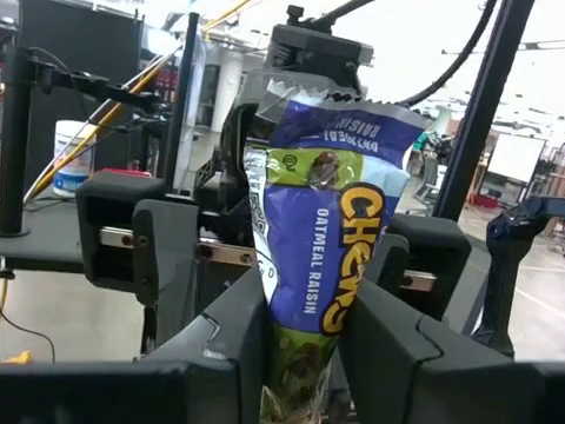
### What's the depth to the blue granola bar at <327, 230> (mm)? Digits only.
77

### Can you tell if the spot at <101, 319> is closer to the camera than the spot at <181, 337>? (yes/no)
No

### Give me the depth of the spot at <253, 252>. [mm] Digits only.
192

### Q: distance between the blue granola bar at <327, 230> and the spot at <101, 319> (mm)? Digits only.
2384

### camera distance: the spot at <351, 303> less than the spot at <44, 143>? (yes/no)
Yes

